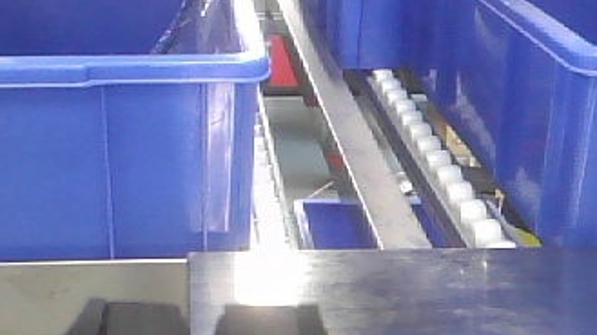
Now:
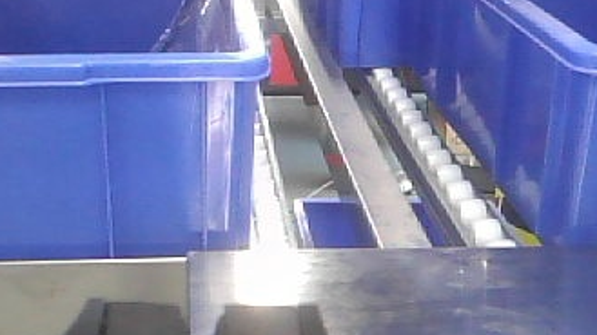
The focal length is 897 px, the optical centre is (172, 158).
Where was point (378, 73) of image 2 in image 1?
[378, 74]
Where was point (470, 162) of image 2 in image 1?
[471, 162]
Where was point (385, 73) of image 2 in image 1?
[385, 74]
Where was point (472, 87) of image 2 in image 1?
[472, 88]
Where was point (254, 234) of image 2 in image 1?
[255, 235]
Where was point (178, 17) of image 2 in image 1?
[179, 18]
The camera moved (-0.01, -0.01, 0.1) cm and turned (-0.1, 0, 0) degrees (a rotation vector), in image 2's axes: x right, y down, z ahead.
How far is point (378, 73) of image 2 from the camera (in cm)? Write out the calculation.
Match in image 1: (378, 74)
Lens distortion: small
With the camera's turn undone = (378, 74) rotated by (0.1, 0, 0) degrees = (378, 72)
Shift in y = 72 - 73 = -1 px, too small to triangulate
Estimated depth ≈ 102.2 cm
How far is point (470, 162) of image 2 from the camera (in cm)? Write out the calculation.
Match in image 1: (471, 162)
Lens distortion: small
With the camera's turn undone = (471, 162) rotated by (0.1, 0, 0) degrees = (471, 160)
Shift in y = 160 - 162 = -2 px, too small to triangulate
Estimated depth ≈ 83.2 cm
